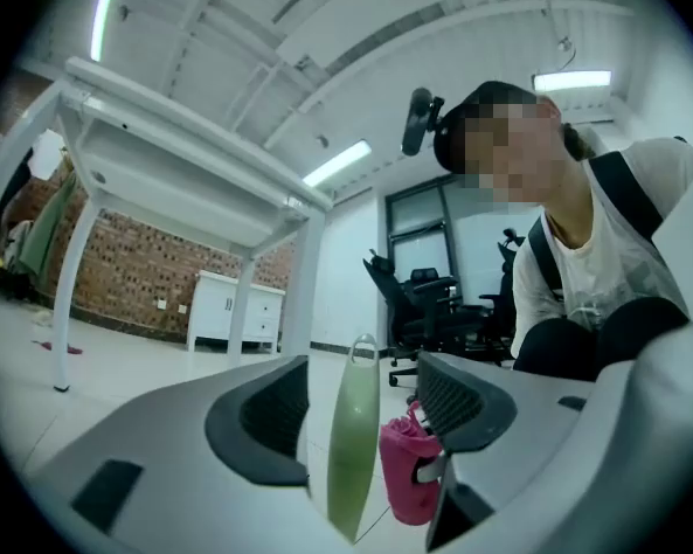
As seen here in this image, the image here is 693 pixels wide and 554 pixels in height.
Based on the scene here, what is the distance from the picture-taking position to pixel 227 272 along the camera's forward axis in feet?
6.85

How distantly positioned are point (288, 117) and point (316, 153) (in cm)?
75.5

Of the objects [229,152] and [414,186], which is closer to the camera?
[229,152]

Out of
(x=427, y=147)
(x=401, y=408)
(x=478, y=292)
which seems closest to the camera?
(x=401, y=408)

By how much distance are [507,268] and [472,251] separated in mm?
498

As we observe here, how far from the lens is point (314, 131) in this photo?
201.6 centimetres

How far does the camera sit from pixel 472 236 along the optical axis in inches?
74.61

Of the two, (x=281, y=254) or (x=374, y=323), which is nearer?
(x=374, y=323)

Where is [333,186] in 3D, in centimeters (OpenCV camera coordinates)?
(-26.2, -171.8, 310.4)

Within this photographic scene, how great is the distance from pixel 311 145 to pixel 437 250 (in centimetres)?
241.0

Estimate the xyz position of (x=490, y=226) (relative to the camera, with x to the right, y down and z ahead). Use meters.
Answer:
(1.802, -0.627, 1.760)

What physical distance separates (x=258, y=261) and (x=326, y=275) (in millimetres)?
1119

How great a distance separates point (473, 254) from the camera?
185.0 centimetres

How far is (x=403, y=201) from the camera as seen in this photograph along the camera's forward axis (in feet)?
9.08

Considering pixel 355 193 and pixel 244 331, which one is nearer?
pixel 244 331

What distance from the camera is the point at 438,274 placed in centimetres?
208.7

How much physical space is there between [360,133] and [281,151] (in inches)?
50.11

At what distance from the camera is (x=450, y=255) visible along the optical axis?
6.523 feet

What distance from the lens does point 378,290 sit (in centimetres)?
228.6

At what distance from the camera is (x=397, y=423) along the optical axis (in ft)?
0.52

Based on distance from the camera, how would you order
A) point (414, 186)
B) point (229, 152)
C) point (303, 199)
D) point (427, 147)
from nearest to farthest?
point (229, 152) < point (303, 199) < point (427, 147) < point (414, 186)

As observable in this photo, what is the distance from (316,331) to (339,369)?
4.200 ft

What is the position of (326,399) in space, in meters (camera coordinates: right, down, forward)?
(-0.130, 0.751, 0.973)
